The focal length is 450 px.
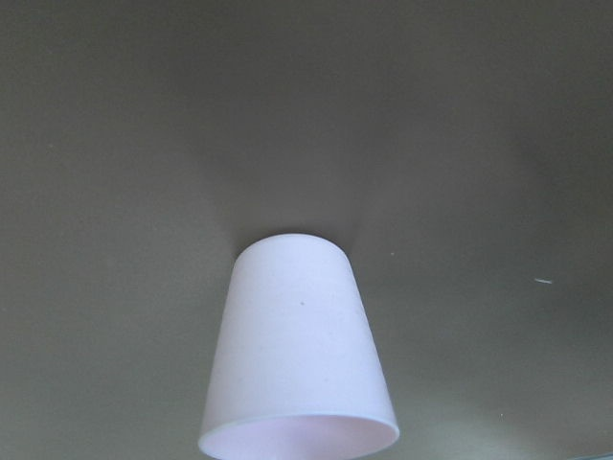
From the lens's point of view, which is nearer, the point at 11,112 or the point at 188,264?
the point at 11,112

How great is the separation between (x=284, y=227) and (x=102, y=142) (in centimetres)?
8.2

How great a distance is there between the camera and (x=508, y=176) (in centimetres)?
18.4

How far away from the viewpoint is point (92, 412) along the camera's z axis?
1.281ft

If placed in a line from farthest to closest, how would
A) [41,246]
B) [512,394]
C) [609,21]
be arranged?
[512,394] > [41,246] > [609,21]

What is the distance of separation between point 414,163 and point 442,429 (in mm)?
410

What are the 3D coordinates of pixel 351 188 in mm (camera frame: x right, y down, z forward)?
(18, -18, 185)

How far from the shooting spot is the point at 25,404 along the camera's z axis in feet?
1.205

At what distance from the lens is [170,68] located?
0.457ft

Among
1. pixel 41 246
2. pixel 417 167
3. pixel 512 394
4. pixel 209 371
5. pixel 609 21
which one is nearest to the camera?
pixel 609 21

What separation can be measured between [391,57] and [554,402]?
0.419 m

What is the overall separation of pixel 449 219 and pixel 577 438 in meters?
0.516

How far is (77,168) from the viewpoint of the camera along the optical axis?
6.67 inches

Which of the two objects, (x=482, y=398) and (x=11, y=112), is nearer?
(x=11, y=112)

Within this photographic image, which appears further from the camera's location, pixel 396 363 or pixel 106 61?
pixel 396 363

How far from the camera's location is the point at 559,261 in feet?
0.770

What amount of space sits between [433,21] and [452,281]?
0.152 meters

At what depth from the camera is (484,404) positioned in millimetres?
423

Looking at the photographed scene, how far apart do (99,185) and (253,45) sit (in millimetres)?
87

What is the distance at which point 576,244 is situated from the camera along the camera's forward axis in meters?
0.224

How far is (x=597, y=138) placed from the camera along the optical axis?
169 millimetres

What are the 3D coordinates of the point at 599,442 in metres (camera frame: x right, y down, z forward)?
(0.383, 0.275, 0.579)

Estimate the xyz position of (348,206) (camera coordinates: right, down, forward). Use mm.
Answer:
(18, -11, 194)
